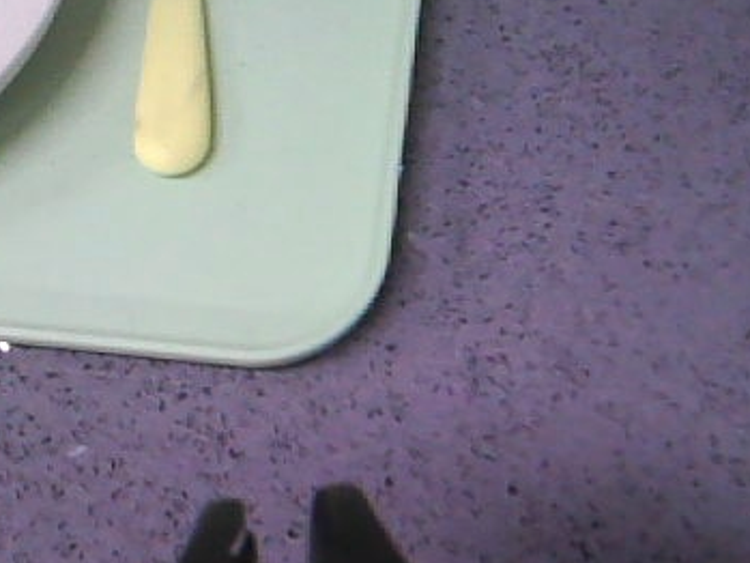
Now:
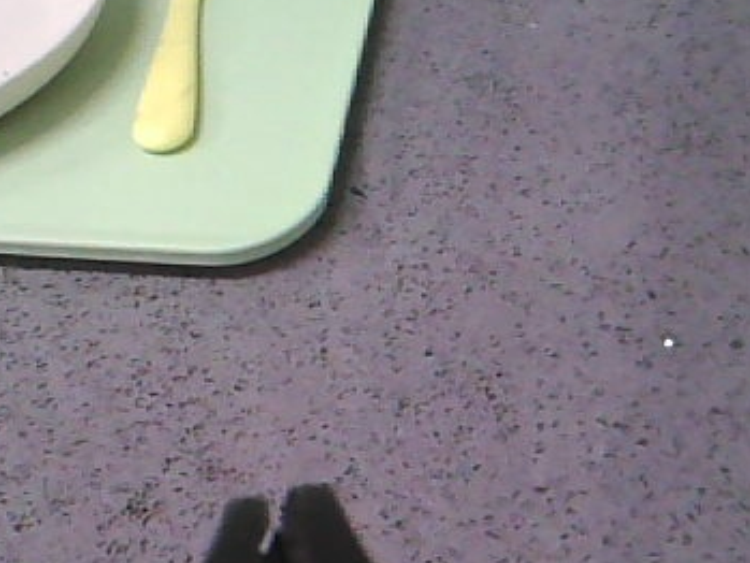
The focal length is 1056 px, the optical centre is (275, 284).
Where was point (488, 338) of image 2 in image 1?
[582, 470]
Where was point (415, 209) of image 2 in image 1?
[488, 268]
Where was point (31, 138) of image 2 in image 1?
[6, 138]
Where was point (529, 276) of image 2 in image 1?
[628, 378]
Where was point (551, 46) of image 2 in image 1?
[649, 3]
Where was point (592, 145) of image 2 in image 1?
[700, 172]
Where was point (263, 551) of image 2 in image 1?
on the gripper
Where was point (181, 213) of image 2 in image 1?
[204, 270]
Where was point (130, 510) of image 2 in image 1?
out of view
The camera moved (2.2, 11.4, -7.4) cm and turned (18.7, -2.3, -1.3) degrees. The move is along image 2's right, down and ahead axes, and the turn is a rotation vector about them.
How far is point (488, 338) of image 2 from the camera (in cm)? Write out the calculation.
Same point in image 1: (582, 470)
Lens distortion: small
With the camera's turn undone = (582, 470) rotated by (-18.7, 2.3, 1.3) degrees = (661, 876)
Disparity in y = 876 − 338 = 538 px
Pixels from centre = 876 − 284 = 592 px
Depth = (focal length × move down − pixels from centre × move ahead) / disparity = (1056 × 11.4 − 592 × (-7.4)) / 538 = (12038.4 − (-4380.8)) / 538 = 16419.2 / 538 = 30.5 cm
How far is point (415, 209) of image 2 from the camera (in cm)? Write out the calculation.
Same point in image 1: (488, 268)
Lens distortion: small
With the camera's turn undone = (488, 268) rotated by (-18.7, 2.3, 1.3) degrees = (541, 631)
Disparity in y = 631 − 209 = 422 px
Pixels from centre = 631 − 284 = 347 px
Depth = (focal length × move down − pixels from centre × move ahead) / disparity = (1056 × 11.4 − 347 × (-7.4)) / 422 = (12038.4 − (-2567.8)) / 422 = 14606.2 / 422 = 34.6 cm
